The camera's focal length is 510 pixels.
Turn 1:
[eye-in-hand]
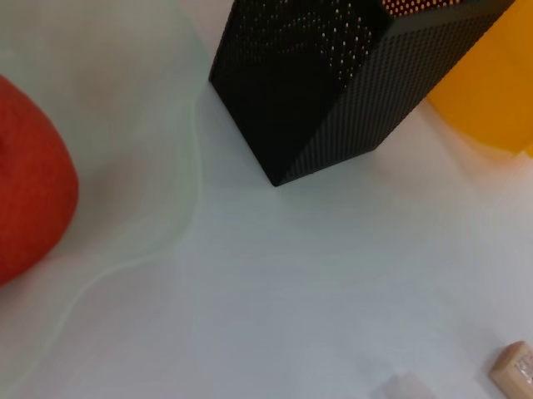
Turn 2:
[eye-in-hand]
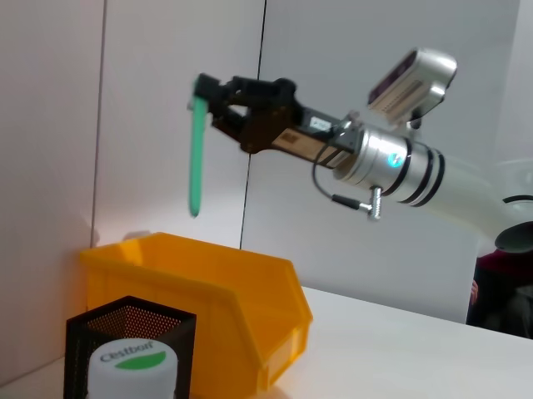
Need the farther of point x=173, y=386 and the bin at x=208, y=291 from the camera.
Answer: The bin at x=208, y=291.
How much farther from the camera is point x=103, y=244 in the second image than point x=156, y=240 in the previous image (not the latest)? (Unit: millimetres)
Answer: 361 millimetres.
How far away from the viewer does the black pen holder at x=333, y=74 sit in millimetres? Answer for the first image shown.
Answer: Approximately 190 millimetres.
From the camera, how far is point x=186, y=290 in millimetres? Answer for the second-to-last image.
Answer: Approximately 212 millimetres.
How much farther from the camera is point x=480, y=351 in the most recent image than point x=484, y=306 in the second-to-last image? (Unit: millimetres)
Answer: 423 millimetres.
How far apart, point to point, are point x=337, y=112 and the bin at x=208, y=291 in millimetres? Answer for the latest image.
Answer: Approximately 496 millimetres.
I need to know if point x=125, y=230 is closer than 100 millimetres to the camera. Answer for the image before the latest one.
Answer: No.
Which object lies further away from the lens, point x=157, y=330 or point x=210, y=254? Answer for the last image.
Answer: Point x=210, y=254.
